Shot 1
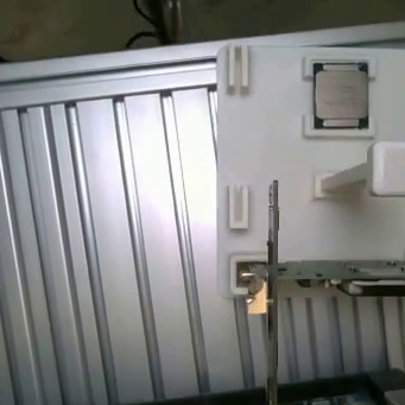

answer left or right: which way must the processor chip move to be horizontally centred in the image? left
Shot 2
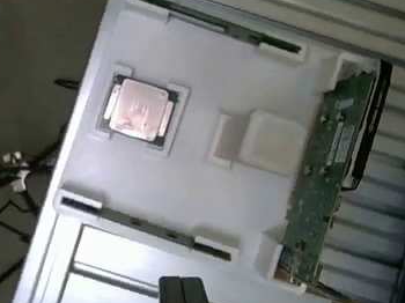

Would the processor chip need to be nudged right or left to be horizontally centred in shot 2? right
